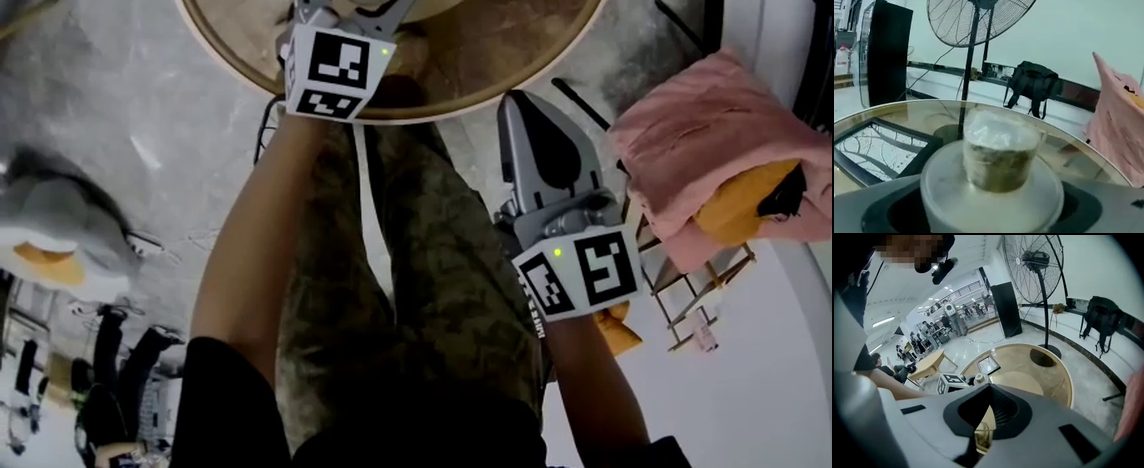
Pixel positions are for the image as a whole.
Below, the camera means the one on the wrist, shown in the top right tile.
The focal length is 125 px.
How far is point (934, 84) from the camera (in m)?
1.59
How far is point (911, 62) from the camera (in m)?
2.04
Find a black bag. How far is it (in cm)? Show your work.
Pixel: (1031, 83)
Edges: (1007, 81), (1052, 95)
Apparent size = sqrt((1052 - 1007)^2 + (95 - 81)^2) = 47 px
Actual size ≈ 45.2 cm
Distance = focal length * actual size / apparent size = 125 * 45.2 / 47 = 120.2 cm
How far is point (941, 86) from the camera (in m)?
1.55
